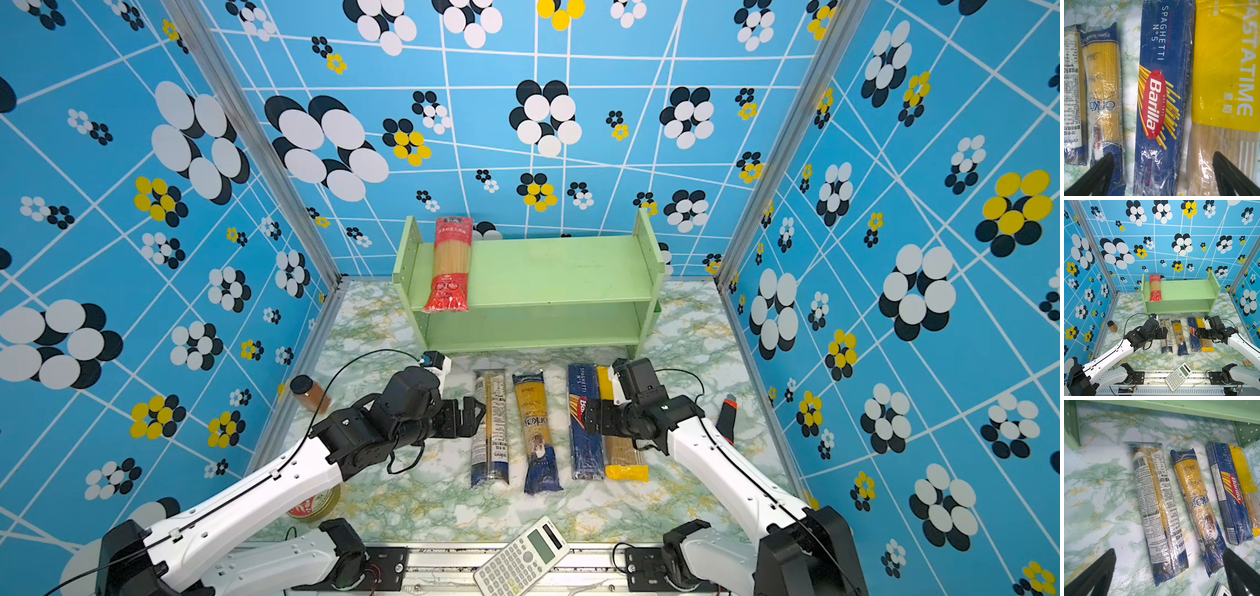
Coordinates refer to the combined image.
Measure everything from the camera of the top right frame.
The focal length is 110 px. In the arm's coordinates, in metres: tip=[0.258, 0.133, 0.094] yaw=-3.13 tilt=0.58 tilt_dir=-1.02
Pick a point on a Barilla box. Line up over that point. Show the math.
Barilla box: pixel (1160, 95)
Going straight down, the gripper lands at: (1173, 138)
Error right in the picture ≈ -0.016 m
Error up in the picture ≈ 0.052 m
Picture right, in the arm's axes = (cos(yaw), sin(yaw)) = (cos(-3.13), sin(-3.13)) = (-1.000, -0.012)
Picture up, in the arm's axes = (-sin(yaw), cos(yaw)) = (0.012, -1.000)
Move = error right * picture right + error up * picture up = -0.016 * (-1.000, -0.012) + 0.052 * (0.012, -1.000) = (0.017, -0.052) m
Target = tip + move = (0.258, 0.133) + (0.017, -0.052) = (0.275, 0.081) m
Length of the move = sqrt(0.017^2 + (-0.052)^2) = 0.055 m
Lined up already (within 0.02 m)? 0.055 >= 0.02, so no
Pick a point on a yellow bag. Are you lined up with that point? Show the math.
Yellow bag: pixel (1226, 68)
Going straight down, the gripper lands at: (1173, 138)
Error right in the picture ≈ 0.060 m
Error up in the picture ≈ 0.079 m
Picture right, in the arm's axes = (cos(yaw), sin(yaw)) = (cos(-3.13), sin(-3.13)) = (-1.000, -0.012)
Picture up, in the arm's axes = (-sin(yaw), cos(yaw)) = (0.012, -1.000)
Move = error right * picture right + error up * picture up = 0.060 * (-1.000, -0.012) + 0.079 * (0.012, -1.000) = (-0.059, -0.080) m
Target = tip + move = (0.258, 0.133) + (-0.059, -0.080) = (0.199, 0.053) m
Length of the move = sqrt((-0.059)^2 + (-0.080)^2) = 0.099 m
Lined up (within 0.02 m)? 0.099 >= 0.02, so no
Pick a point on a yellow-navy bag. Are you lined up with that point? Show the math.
Yellow-navy bag: pixel (1104, 95)
Going straight down, the gripper lands at: (1173, 138)
Error right in the picture ≈ -0.120 m
Error up in the picture ≈ 0.053 m
Picture right, in the arm's axes = (cos(yaw), sin(yaw)) = (cos(-3.13), sin(-3.13)) = (-1.000, -0.012)
Picture up, in the arm's axes = (-sin(yaw), cos(yaw)) = (0.012, -1.000)
Move = error right * picture right + error up * picture up = -0.120 * (-1.000, -0.012) + 0.053 * (0.012, -1.000) = (0.121, -0.052) m
Target = tip + move = (0.258, 0.133) + (0.121, -0.052) = (0.379, 0.081) m
Length of the move = sqrt(0.121^2 + (-0.052)^2) = 0.132 m
Lined up (within 0.02 m)? 0.132 >= 0.02, so no
